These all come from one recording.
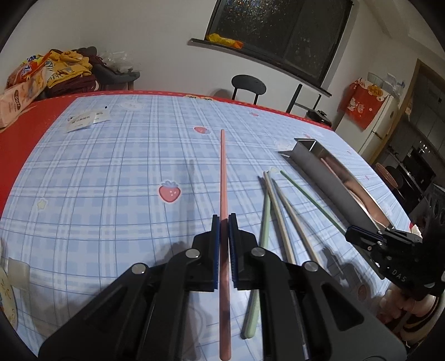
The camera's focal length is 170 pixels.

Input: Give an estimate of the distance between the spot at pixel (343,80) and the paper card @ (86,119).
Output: The distance is about 227.5cm.
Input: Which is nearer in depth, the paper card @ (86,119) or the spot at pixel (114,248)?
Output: Closer: the spot at pixel (114,248)
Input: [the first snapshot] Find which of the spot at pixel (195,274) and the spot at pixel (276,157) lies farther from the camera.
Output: The spot at pixel (276,157) is deeper.
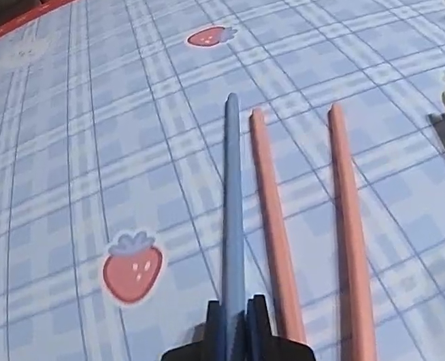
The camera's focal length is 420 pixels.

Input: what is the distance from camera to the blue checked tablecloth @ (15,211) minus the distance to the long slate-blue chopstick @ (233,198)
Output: 2.7cm.
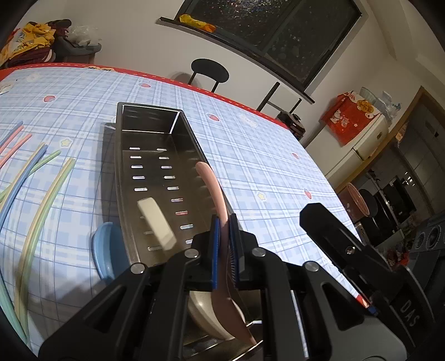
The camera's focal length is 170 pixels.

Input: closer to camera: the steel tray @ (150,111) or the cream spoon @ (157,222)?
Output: Pretty sure it's the cream spoon.
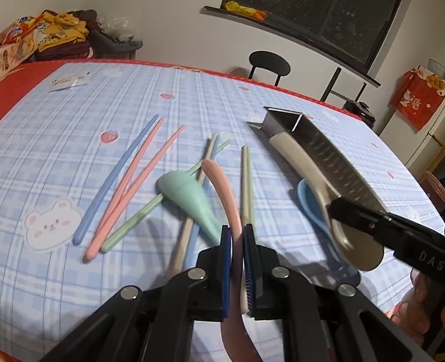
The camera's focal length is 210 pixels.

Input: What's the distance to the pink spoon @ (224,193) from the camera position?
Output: Maybe 12.7cm.
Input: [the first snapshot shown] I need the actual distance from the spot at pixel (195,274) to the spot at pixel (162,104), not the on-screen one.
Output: ~37.2cm
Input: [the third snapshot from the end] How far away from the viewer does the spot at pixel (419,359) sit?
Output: It's about 10.5cm away.
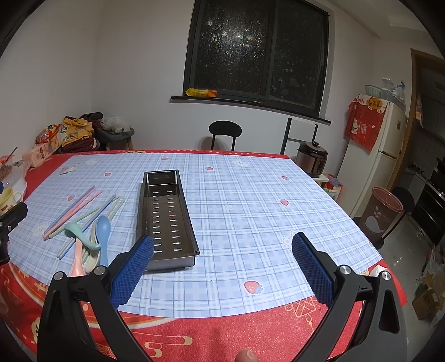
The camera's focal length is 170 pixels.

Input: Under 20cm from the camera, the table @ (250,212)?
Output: Nope
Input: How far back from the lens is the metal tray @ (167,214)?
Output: That's 36.1cm.
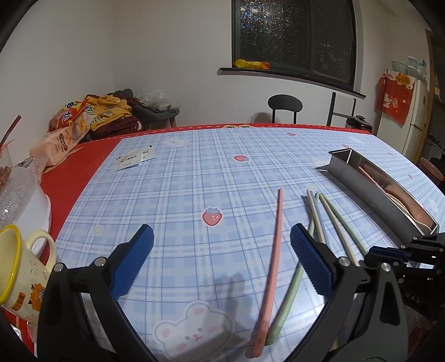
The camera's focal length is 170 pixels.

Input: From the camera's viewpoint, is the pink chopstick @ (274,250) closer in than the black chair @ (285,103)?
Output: Yep
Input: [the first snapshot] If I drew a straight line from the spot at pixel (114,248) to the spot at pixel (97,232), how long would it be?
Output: Estimated: 2.4cm.
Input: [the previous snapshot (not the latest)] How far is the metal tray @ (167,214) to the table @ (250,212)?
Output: I'd say 19.1cm.
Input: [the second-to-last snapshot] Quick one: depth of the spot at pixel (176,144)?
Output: Approximately 139.8cm.
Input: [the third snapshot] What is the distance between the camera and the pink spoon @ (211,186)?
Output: Approximately 12.7cm.
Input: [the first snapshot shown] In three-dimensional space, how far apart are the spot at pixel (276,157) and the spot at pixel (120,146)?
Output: 26.5cm
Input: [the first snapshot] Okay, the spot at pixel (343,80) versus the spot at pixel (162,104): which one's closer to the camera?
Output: The spot at pixel (162,104) is closest.
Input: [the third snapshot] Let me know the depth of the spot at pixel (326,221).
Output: 8.2cm from the camera.
